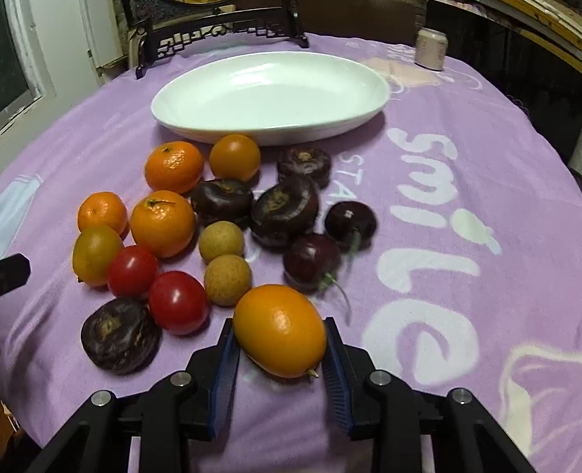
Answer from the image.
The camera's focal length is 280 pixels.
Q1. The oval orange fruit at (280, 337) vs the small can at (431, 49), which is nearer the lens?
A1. the oval orange fruit

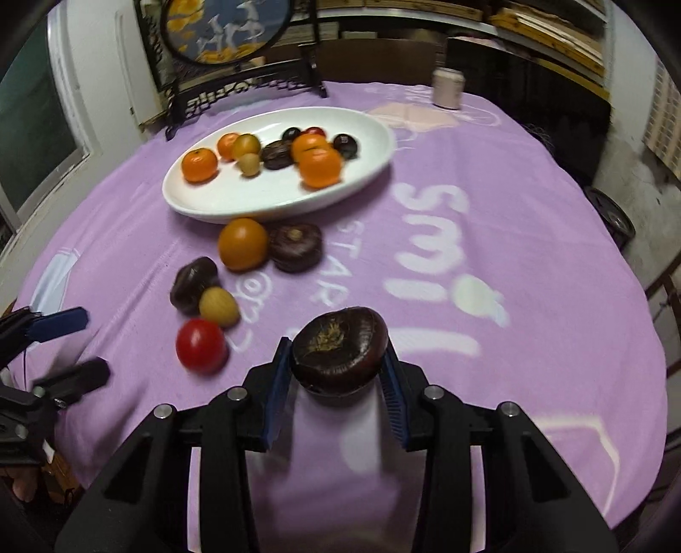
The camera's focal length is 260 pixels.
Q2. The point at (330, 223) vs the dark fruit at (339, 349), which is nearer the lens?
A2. the dark fruit at (339, 349)

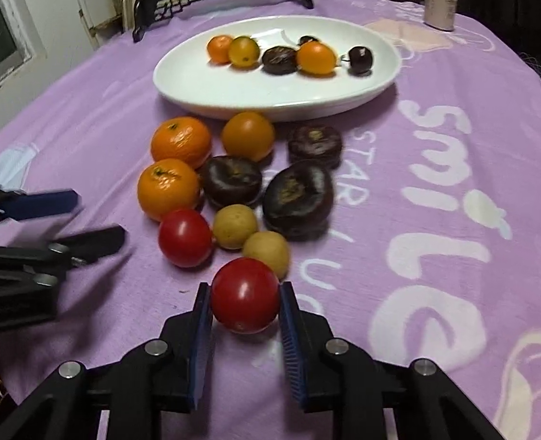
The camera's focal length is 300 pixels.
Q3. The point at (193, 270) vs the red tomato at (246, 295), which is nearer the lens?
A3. the red tomato at (246, 295)

